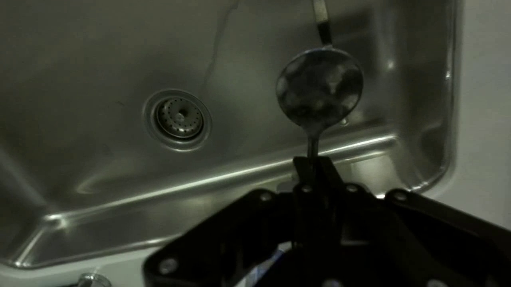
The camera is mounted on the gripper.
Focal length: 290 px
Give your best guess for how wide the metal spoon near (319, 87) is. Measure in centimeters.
4.2cm
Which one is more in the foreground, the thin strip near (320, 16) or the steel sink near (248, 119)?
The thin strip
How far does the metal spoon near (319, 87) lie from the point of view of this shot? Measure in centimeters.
15.6cm
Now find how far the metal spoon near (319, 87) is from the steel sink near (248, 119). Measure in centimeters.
32.1cm
